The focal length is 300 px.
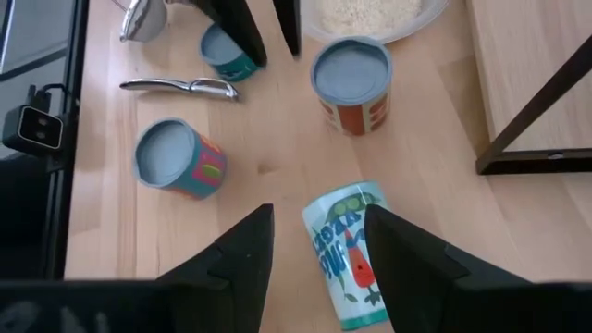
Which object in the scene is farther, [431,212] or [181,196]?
[181,196]

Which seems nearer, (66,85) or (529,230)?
(529,230)

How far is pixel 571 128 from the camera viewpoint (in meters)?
0.192

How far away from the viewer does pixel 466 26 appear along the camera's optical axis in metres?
0.281

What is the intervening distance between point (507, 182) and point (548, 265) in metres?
0.063

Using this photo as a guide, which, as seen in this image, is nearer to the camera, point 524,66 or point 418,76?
point 524,66

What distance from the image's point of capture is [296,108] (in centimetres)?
30.2

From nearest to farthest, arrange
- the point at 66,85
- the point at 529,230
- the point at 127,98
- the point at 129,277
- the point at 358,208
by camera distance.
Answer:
the point at 358,208
the point at 529,230
the point at 129,277
the point at 127,98
the point at 66,85

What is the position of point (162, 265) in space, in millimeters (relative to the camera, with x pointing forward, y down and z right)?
(288, 95, -128)

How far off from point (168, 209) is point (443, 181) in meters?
0.259

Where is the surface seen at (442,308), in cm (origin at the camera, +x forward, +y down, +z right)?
(6.0, 2.8, 2.9)

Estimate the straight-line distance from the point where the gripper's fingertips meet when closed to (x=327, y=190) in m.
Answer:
0.160

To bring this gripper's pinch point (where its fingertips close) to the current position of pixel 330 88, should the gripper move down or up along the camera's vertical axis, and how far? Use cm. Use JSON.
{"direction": "up", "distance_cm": 7.9}

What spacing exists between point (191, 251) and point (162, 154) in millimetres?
94

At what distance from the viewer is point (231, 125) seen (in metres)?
0.317

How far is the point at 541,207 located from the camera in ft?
0.724

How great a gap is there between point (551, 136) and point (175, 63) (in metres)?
0.375

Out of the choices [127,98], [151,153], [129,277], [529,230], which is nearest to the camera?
[529,230]

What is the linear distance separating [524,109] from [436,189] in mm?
103

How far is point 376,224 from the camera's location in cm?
9.1

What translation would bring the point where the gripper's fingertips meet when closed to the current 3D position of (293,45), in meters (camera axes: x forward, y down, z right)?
(0.069, -0.090, -0.012)

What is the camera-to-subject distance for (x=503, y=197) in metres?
0.230

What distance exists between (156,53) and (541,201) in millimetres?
430

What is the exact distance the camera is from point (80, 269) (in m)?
0.311

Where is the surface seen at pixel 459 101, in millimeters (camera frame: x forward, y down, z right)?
(261, -57, 143)

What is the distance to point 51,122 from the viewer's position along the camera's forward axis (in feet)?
1.170

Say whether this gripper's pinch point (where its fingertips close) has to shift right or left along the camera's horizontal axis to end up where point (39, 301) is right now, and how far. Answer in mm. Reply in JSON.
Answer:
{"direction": "left", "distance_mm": 39}
